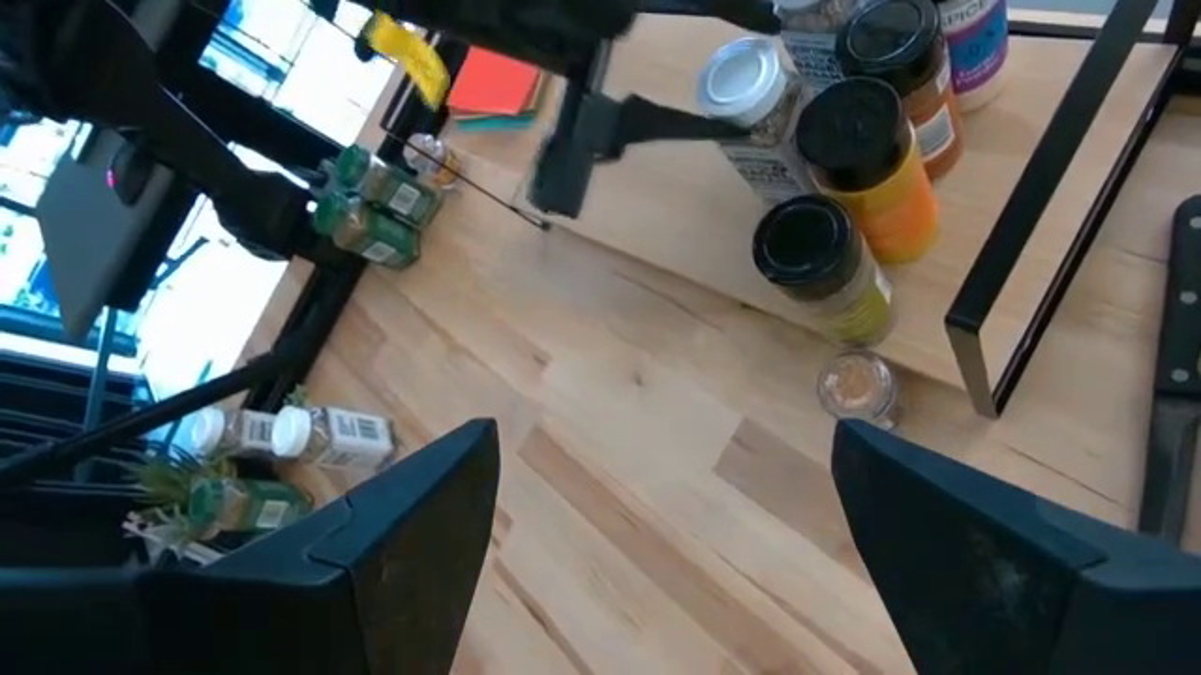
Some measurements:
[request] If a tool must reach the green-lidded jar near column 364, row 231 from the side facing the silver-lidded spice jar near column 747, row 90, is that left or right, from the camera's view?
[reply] Right.
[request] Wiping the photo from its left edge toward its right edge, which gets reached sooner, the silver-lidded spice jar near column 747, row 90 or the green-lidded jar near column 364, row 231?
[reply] The green-lidded jar.
